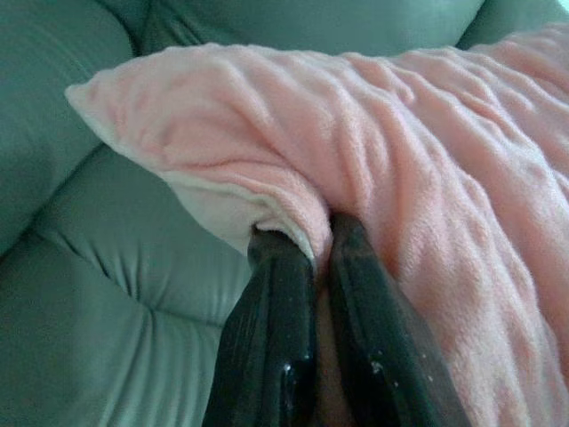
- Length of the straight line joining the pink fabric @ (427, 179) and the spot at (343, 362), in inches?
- 2 in
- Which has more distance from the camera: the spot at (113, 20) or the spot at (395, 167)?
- The spot at (113, 20)
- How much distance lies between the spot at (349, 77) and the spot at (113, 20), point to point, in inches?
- 24 in
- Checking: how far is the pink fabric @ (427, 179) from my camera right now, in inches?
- 4 in
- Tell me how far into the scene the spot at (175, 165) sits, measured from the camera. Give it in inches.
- 4 in
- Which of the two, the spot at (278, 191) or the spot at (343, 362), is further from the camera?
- The spot at (278, 191)
